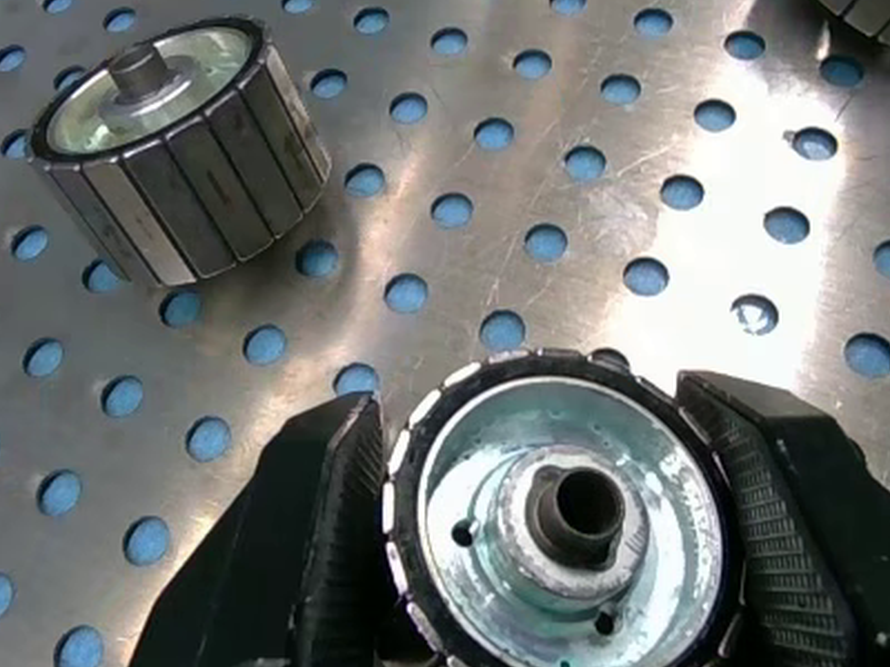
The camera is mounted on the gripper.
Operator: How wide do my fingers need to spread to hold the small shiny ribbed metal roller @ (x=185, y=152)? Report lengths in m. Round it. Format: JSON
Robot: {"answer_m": 0.03}
